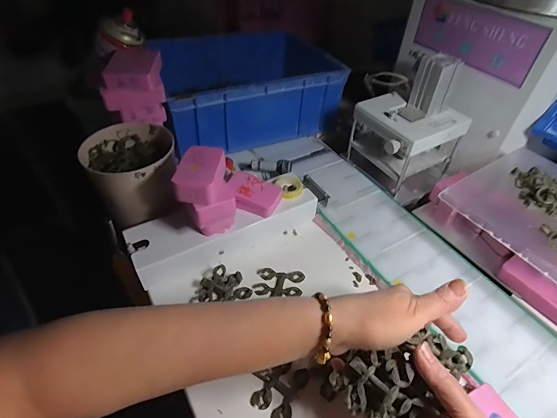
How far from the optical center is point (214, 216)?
404 millimetres

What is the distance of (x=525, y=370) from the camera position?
14.29 inches

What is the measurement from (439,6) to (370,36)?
34.7cm

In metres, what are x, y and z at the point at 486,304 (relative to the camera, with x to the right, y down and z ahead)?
(0.251, 0.115, 0.417)

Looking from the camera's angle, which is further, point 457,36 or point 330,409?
point 457,36

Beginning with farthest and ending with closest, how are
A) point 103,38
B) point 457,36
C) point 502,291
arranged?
1. point 457,36
2. point 103,38
3. point 502,291

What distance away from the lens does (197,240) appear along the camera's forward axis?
1.425 ft

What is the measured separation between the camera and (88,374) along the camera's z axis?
22.3 centimetres

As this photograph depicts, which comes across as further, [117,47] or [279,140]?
[279,140]

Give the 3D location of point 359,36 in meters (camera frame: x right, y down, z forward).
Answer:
(0.214, -0.456, 0.913)

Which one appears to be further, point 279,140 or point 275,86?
point 279,140

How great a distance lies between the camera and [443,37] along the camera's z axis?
0.55m

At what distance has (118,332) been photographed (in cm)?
23.7

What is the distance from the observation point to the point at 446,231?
545 millimetres

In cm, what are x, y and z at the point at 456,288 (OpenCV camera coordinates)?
(14.8, 6.6, 28.6)

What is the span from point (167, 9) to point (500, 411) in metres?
1.25

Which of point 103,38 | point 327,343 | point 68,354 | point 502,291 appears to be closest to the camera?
point 68,354

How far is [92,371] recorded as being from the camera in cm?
22.4

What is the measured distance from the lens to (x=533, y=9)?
0.48 m

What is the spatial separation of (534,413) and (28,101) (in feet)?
4.11

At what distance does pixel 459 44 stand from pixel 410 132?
0.546 ft

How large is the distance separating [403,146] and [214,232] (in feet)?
0.97

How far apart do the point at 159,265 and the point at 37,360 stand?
0.20 meters
